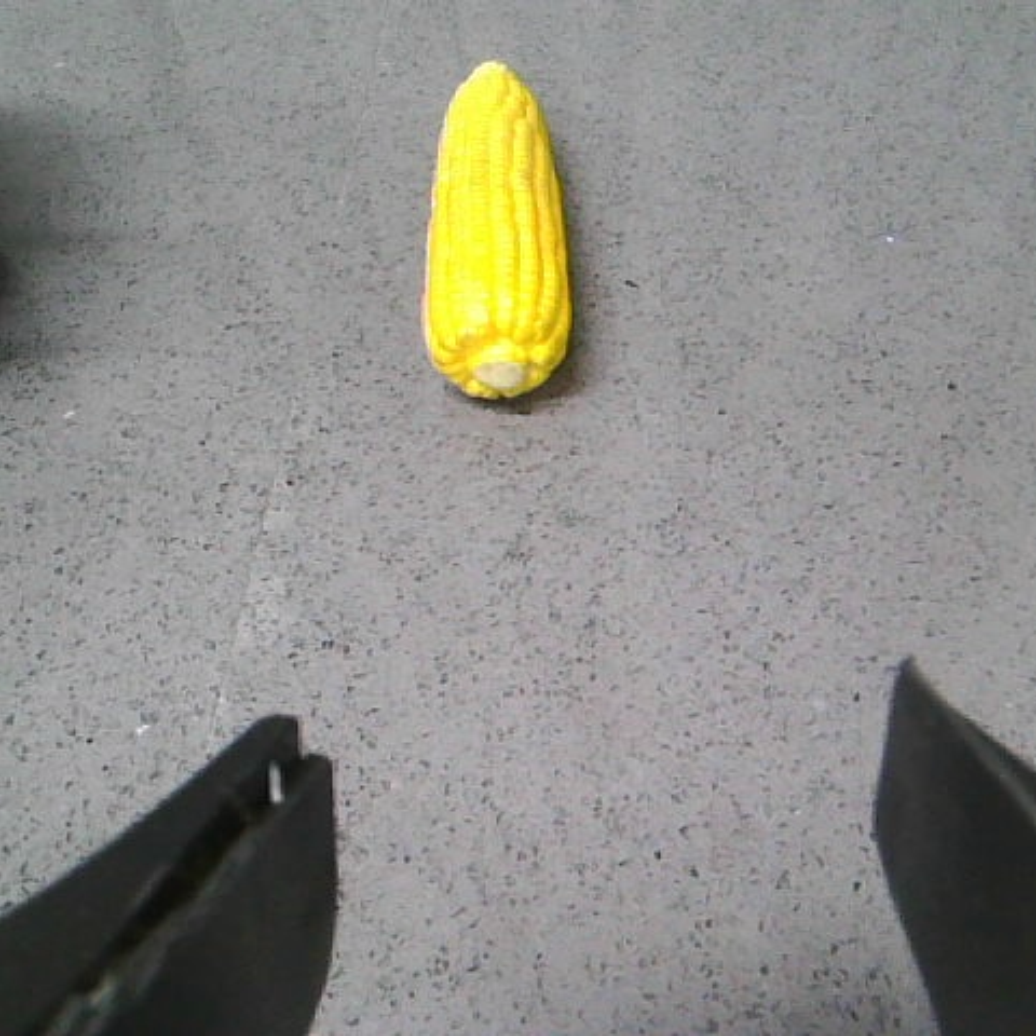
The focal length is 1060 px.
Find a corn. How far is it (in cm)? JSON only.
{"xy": [495, 301], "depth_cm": 35.6}
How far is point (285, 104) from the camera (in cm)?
50.4
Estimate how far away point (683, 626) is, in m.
0.327
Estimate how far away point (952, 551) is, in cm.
34.2
